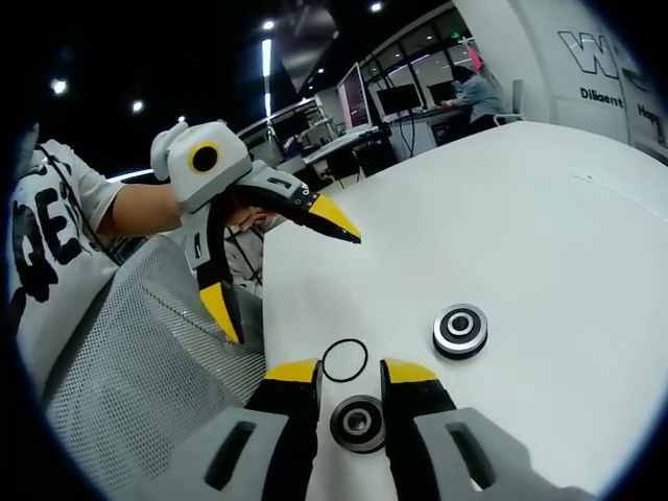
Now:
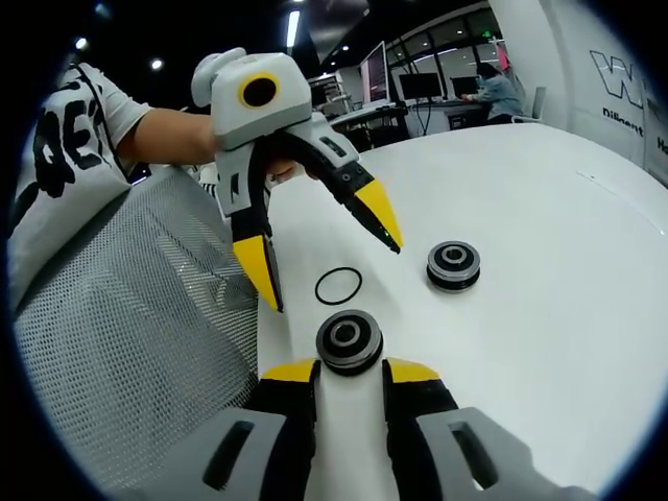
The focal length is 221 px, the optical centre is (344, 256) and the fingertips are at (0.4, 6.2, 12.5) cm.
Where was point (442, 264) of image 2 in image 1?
[449, 337]
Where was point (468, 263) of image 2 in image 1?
[475, 332]
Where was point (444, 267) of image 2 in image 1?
[452, 341]
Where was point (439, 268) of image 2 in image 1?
[446, 342]
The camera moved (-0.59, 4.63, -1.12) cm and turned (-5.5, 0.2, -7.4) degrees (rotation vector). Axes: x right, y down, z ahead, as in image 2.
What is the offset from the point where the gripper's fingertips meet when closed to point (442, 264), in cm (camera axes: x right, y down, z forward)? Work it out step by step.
In image 1: (449, 337)
Lens distortion: too large to triangulate
Depth ≈ 15.2 cm
Right of the camera ≈ 7.2 cm
Down from the camera ≈ 0.6 cm
From the fingertips = (right, down, depth) − fingertips = (7.2, 0.6, 15.2) − (0.4, 6.2, 12.5) = (6.8, -5.6, 2.7) cm
Between the fingers? no
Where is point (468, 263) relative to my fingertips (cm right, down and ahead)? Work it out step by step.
In image 1: (475, 332)
Lens distortion: too large to triangulate
Depth ≈ 14.4 cm
Right of the camera ≈ 9.1 cm
Down from the camera ≈ 0.5 cm
From the fingertips = (right, down, depth) − fingertips = (9.1, 0.5, 14.4) − (0.4, 6.2, 12.5) = (8.7, -5.7, 1.9) cm
Between the fingers? no
